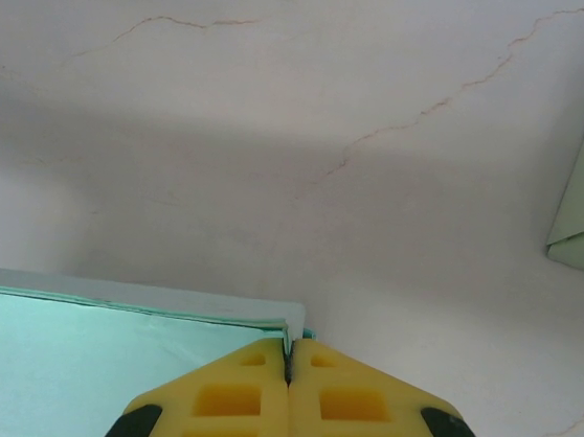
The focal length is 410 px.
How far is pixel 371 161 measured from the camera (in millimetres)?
223

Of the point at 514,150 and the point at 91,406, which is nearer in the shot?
the point at 91,406

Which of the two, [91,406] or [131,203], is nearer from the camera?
[91,406]

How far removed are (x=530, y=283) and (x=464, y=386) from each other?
0.06 metres

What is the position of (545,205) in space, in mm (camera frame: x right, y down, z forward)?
(128, -7, 209)

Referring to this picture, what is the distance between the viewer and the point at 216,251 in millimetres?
221

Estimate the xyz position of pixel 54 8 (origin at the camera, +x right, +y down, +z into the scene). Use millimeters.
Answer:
(-159, -141, 269)

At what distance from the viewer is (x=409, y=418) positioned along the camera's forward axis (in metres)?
0.06

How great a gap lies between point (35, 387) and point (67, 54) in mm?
214

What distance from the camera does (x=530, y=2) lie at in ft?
0.77

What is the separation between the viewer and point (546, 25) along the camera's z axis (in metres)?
0.23

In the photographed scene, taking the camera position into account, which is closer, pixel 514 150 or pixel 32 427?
pixel 32 427

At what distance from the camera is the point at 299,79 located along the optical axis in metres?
0.24

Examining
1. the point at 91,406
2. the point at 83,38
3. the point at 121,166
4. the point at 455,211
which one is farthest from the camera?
the point at 83,38

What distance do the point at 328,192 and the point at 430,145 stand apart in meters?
0.06

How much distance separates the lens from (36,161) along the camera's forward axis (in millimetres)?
245

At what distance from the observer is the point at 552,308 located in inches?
7.79

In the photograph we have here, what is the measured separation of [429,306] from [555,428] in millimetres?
74

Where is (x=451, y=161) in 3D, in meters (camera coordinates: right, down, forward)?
(0.084, -0.030, 0.218)

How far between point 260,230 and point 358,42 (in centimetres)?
12.4

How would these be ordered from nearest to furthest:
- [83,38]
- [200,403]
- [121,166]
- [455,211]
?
1. [200,403]
2. [455,211]
3. [121,166]
4. [83,38]

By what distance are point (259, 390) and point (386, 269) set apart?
0.492ft

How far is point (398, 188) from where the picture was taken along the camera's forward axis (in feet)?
0.72
